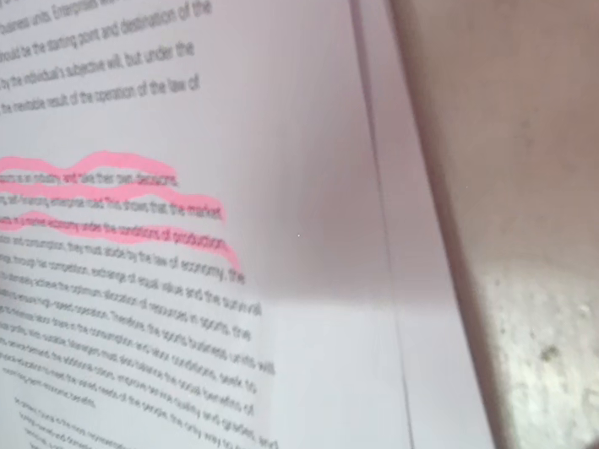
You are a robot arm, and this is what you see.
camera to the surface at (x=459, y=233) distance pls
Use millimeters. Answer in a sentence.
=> It's about 93 mm away.
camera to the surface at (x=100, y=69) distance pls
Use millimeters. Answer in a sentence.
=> It's about 137 mm away.
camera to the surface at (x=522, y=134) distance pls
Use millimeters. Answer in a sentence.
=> It's about 81 mm away.
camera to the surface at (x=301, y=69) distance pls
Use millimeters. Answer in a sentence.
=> It's about 101 mm away.
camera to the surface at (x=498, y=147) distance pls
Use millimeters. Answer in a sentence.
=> It's about 84 mm away.
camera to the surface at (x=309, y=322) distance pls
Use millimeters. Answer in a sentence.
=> It's about 122 mm away.
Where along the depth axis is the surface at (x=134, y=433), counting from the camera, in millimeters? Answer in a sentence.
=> It's 189 mm away.
